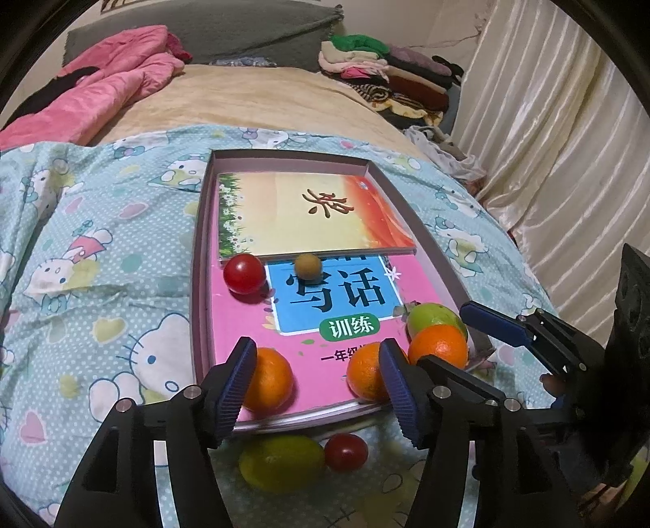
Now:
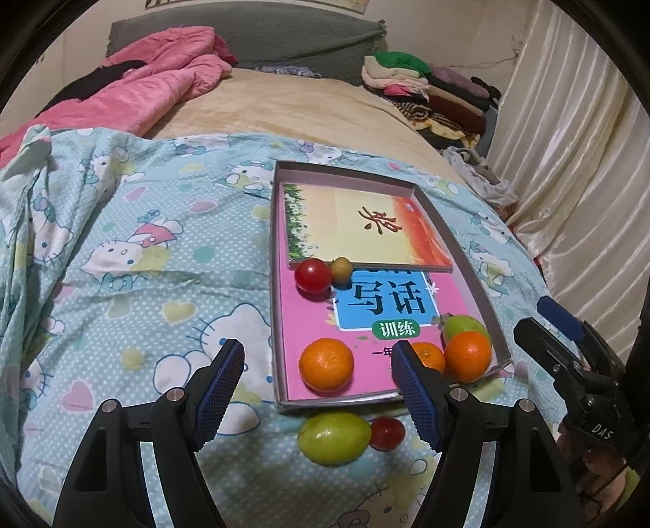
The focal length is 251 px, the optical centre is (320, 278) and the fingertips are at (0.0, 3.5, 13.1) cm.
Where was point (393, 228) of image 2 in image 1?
[343, 209]
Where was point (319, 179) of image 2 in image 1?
[259, 165]
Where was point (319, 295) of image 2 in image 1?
[253, 295]
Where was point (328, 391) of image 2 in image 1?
[267, 410]
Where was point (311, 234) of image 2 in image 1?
[246, 225]
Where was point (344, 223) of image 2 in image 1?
[285, 209]
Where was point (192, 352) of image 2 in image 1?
[120, 374]
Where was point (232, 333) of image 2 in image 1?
[161, 348]
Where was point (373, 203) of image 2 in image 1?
[320, 184]
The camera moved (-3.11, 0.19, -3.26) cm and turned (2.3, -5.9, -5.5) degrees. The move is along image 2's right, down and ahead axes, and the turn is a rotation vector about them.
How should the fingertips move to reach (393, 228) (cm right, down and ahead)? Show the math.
In image 1: (343, 209)
Lens distortion: too large to triangulate
Depth by eye ≈ 29.9 cm
Right of the camera ≈ 9.1 cm
Down from the camera ≈ -6.2 cm
Offset = (right, down, depth) − fingertips = (9.1, -6.2, 29.9) − (0.0, 3.5, 13.1) = (9.1, -9.7, 16.8) cm
Between the fingers? no
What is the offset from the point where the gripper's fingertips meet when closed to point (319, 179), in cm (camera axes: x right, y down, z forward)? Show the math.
In image 1: (259, 165)
Lens distortion: too large to triangulate
Depth by eye ≈ 33.2 cm
Right of the camera ≈ -0.1 cm
Down from the camera ≈ -13.8 cm
Offset = (right, down, depth) − fingertips = (-0.1, -13.8, 33.2) − (0.0, 3.5, 13.1) = (-0.1, -17.3, 20.1) cm
Between the fingers? no
